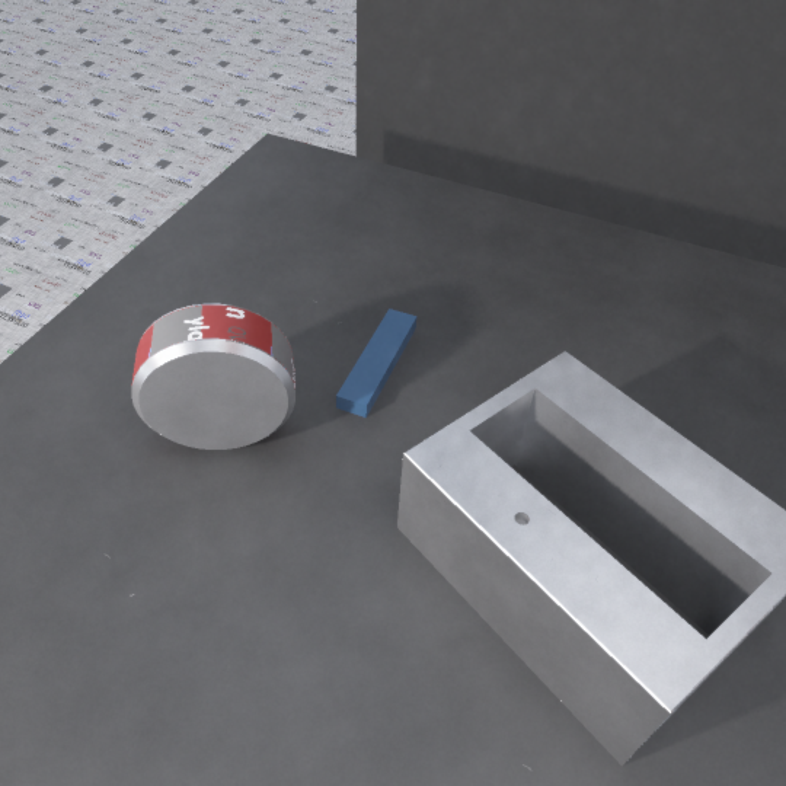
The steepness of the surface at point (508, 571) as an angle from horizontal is 90°.
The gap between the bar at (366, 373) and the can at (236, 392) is 3.0 centimeters.
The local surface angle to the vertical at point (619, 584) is 90°.
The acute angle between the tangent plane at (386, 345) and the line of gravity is 90°.
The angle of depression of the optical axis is 48°.
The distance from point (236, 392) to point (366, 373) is 9.4 centimeters.
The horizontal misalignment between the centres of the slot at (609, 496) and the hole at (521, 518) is 4.1 centimeters.
